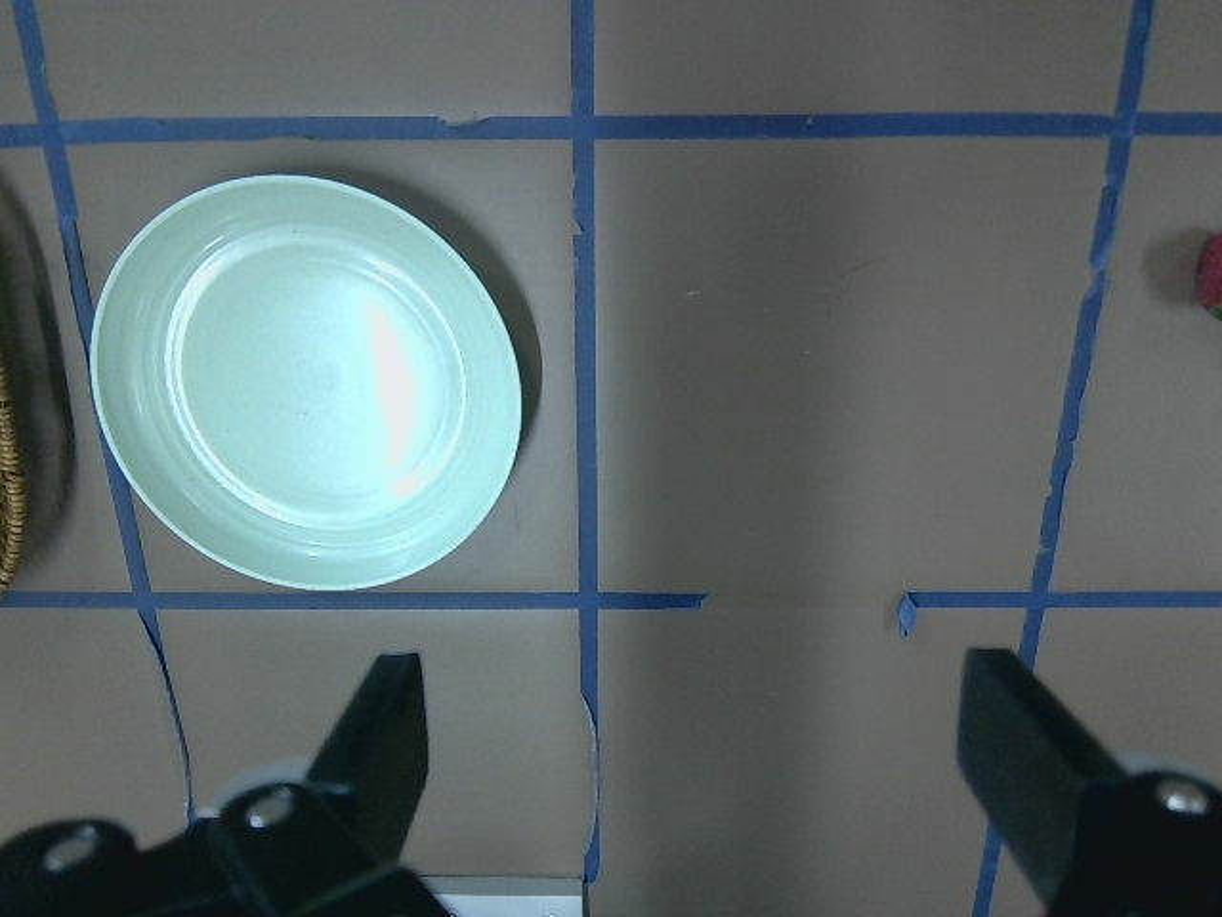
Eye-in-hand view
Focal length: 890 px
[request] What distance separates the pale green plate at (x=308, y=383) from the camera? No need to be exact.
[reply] around 43 centimetres
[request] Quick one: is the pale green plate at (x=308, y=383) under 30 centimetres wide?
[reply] yes
